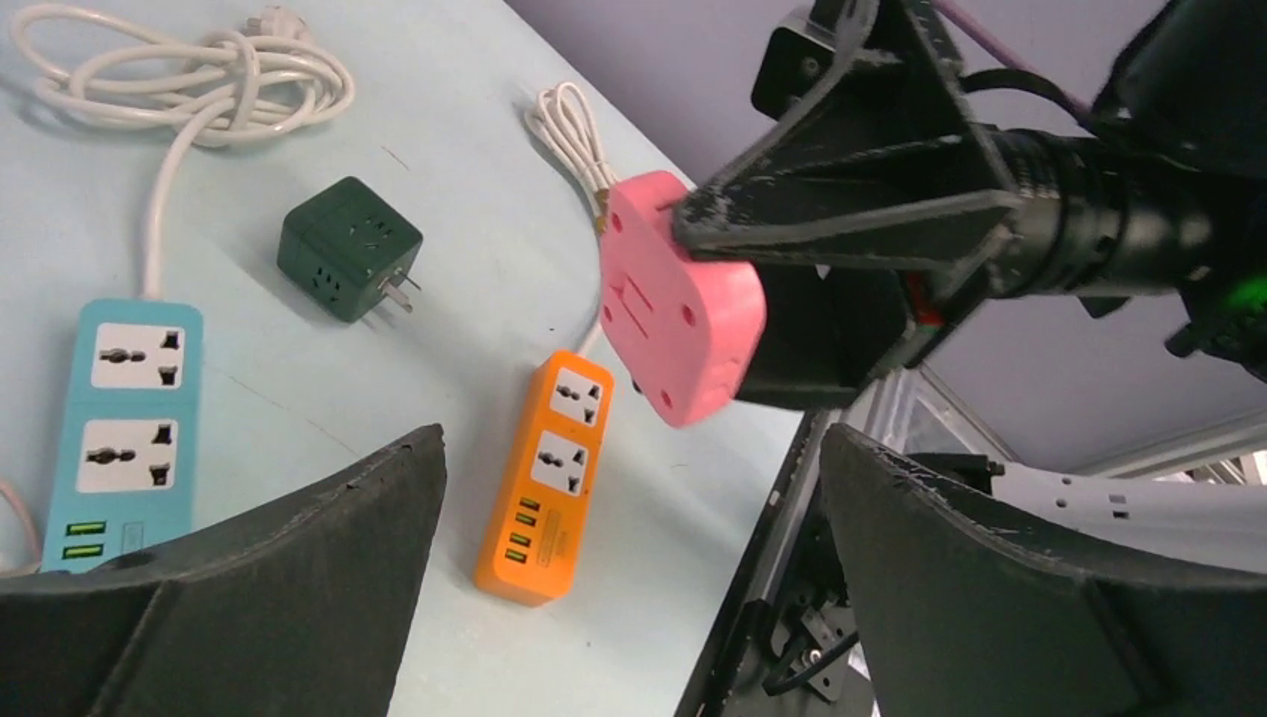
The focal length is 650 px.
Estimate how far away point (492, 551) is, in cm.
35.3
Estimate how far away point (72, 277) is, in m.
0.331
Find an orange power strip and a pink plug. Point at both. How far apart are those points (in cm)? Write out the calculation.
Orange power strip: pixel (529, 553), depth ≈ 36.0 cm
Pink plug: pixel (683, 306), depth ≈ 15.6 cm
Offset across the image ≈ 14.1 cm
Depth offset = 36.0 − 15.6 = 20.4 cm
Distance = √(offset across the image² + depth offset²) = √(14.1² + 20.4²) = 24.8 cm
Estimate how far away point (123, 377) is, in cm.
29.7
